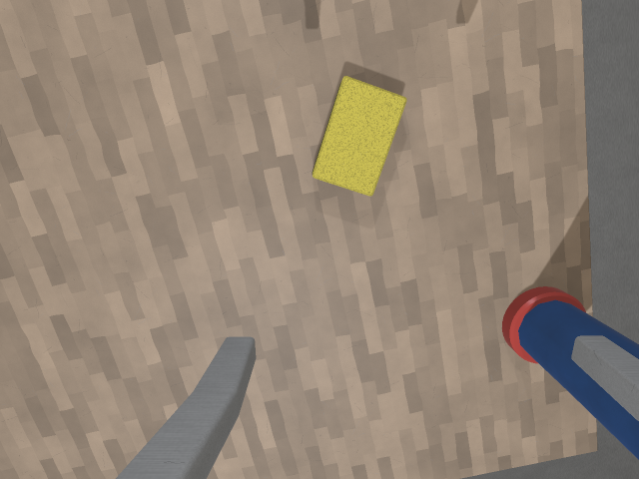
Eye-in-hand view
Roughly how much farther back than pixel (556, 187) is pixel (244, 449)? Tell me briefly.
I'd say 6.8 centimeters.

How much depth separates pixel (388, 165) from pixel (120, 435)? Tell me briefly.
It's 6.9 centimeters deeper.

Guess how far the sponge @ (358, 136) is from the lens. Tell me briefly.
34.8 centimeters, roughly.

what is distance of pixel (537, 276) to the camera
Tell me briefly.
42.2 centimeters.

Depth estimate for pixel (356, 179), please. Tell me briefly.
It's 35.8 centimeters away.

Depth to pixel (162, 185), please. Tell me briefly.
Its depth is about 38.4 centimeters.

